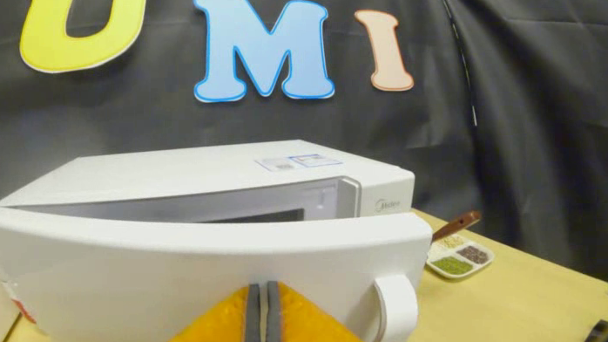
Depth estimate for the microwave door at (x=192, y=277), please.
13.0 cm
Is the distance from the camera to the microwave oven at (x=227, y=181) smaller than the distance from the camera to the point at (x=307, y=58)?
yep
Depth check: is the point at (x=431, y=154) in front of the point at (x=259, y=137) from the camera's point of view?
nope
What distance is the point at (x=249, y=321) from the camera at?
10.3 cm
In this picture, how far from the camera is the point at (x=341, y=170)?
29.3 cm
Report the depth value at the point at (x=391, y=227).
16.1 cm
Any idea how far the microwave door at (x=192, y=277) is from the point at (x=431, y=154)?
92.2 cm
Estimate how far from the lens the point at (x=143, y=208) is.
19.7 cm
